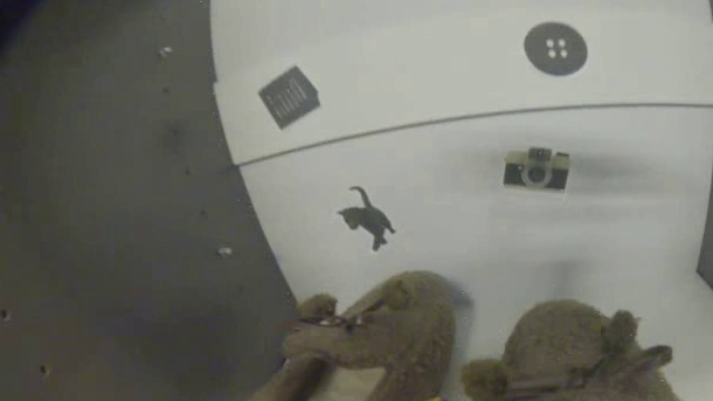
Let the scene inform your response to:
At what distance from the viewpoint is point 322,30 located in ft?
0.759

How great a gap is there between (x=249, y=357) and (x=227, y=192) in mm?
134

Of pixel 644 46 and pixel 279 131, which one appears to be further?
pixel 279 131

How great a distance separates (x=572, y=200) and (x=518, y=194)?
37mm

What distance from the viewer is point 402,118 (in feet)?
0.780

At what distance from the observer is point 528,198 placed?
0.234m

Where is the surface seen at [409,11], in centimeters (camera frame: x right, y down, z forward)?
(1.9, -13.5, 21.1)

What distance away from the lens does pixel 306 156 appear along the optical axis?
27.0cm

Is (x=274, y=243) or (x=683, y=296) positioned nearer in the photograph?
(x=683, y=296)

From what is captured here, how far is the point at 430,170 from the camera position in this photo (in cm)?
24.8

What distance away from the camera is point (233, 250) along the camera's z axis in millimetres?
271

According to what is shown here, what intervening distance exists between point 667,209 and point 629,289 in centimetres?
8.1

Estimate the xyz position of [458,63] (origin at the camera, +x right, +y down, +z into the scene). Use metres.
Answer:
(0.054, -0.096, 0.215)

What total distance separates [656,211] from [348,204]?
22.0cm

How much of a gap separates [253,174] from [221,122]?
5.4 cm

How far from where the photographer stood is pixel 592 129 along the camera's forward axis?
0.668 feet

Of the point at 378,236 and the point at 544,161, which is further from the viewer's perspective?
the point at 378,236

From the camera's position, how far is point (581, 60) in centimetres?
18.9

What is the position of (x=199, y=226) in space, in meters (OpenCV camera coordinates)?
(-0.108, 0.014, 0.244)

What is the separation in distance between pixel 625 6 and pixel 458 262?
0.776 feet

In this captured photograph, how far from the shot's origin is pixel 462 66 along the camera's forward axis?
21.5 centimetres
